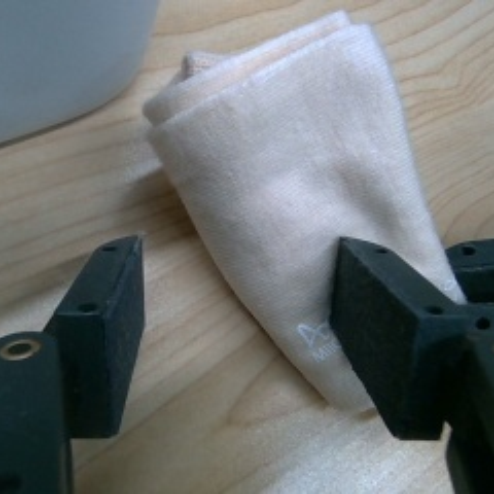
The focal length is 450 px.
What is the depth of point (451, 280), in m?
0.108
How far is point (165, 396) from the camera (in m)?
0.104
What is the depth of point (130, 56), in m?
0.116
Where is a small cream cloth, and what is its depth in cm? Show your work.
Pixel: (278, 134)
Edge pixels: (216, 261), (413, 163)
Size in pixels = sqrt((413 - 216)^2 + (261 - 163)^2) = 220 px
True size: about 4.8 cm
Distance from the camera = focal length * true size / size in pixels = 450 * 4.8 / 220 = 9.8 cm
